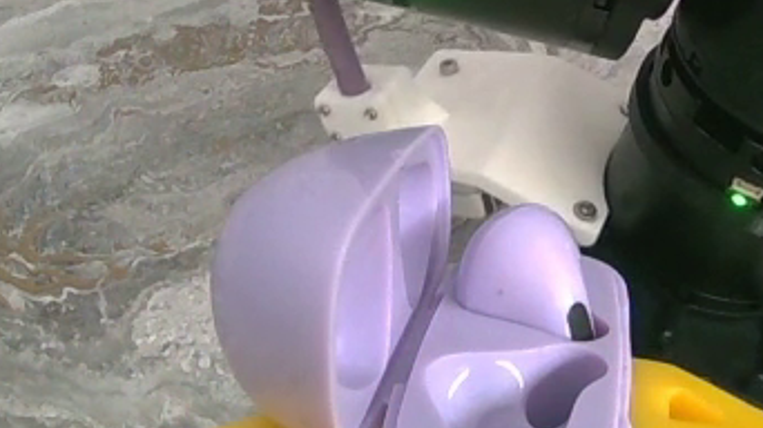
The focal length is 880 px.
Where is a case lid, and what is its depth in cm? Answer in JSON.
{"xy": [333, 250], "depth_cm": 6.8}
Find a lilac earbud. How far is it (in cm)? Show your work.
Pixel: (523, 275)
Edge pixels: (466, 247), (584, 281)
Apparent size = sqrt((584 - 466)^2 + (281 - 247)^2) = 123 px
True size ≈ 1.2 cm
Depth = focal length * true size / apparent size = 880 * 1.2 / 123 = 8.6 cm
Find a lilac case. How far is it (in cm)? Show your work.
Pixel: (349, 335)
Edge pixels: (237, 378), (630, 378)
Apparent size = 630 - 237 = 393 px
True size ≈ 3.3 cm
Depth = focal length * true size / apparent size = 880 * 3.3 / 393 = 7.4 cm
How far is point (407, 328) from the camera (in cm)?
8.2
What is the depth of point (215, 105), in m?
0.349
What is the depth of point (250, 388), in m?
0.070
